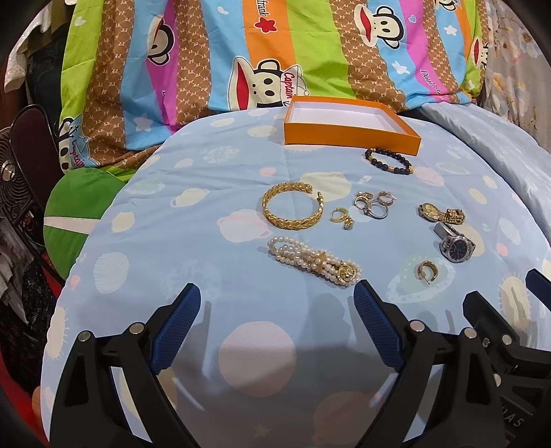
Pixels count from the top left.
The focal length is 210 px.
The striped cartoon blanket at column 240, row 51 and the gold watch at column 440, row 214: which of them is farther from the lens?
The striped cartoon blanket.
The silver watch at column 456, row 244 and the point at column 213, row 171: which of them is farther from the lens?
The point at column 213, row 171.
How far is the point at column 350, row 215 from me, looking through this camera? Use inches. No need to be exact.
7 inches.
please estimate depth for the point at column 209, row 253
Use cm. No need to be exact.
16 centimeters.
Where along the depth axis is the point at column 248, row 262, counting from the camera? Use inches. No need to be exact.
6 inches.
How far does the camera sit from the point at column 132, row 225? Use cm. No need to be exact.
20 centimeters.
